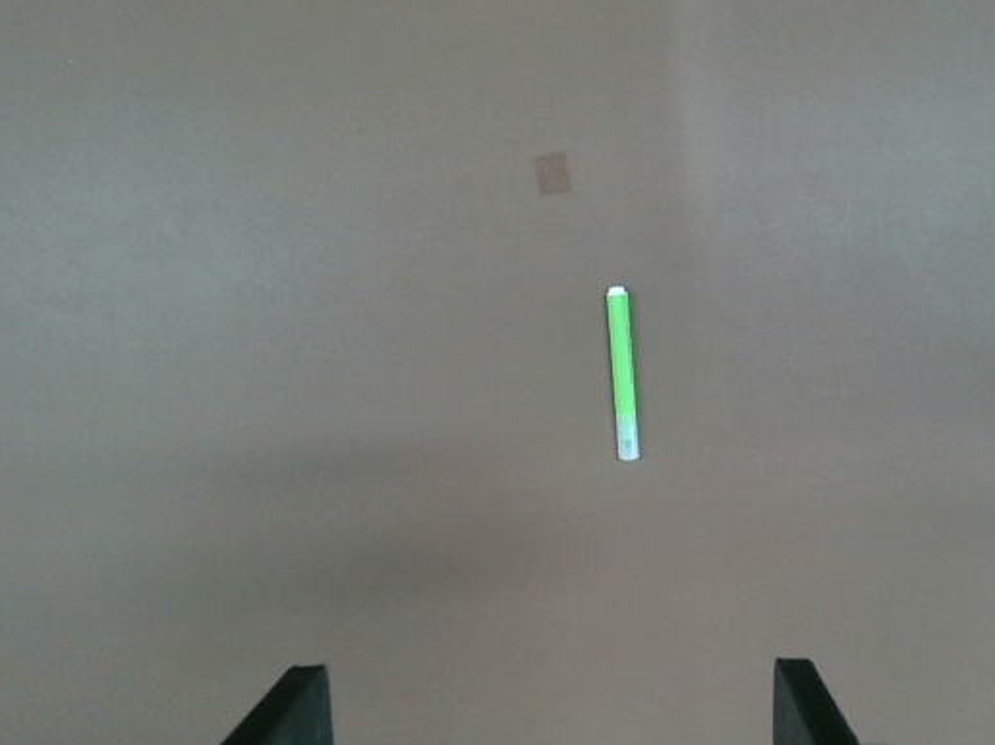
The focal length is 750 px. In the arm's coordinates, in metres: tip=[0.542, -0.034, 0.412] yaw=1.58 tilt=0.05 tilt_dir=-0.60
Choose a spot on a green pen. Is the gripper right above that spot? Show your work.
Green pen: pixel (621, 375)
Going straight down, the gripper lands at: (606, 402)
Offset right in the picture ≈ 0.012 m
Offset up in the picture ≈ 0.021 m
Picture right, in the arm's axes = (cos(yaw), sin(yaw)) = (cos(1.58), sin(1.58)) = (-0.009, 1.000)
Picture up, in the arm's axes = (-sin(yaw), cos(yaw)) = (-1.000, -0.009)
Move = offset right · picture right + offset up · picture up = 0.012 · (-0.009, 1.000) + 0.021 · (-1.000, -0.009) = (-0.021, 0.012) m
New position = tip + move = (0.542, -0.034) + (-0.021, 0.012) = (0.521, -0.022) m
Distance to move = √((-0.021)² + 0.012²) = 0.024 m
Lined up (within 0.02 m)? 0.024 ≥ 0.02, so no
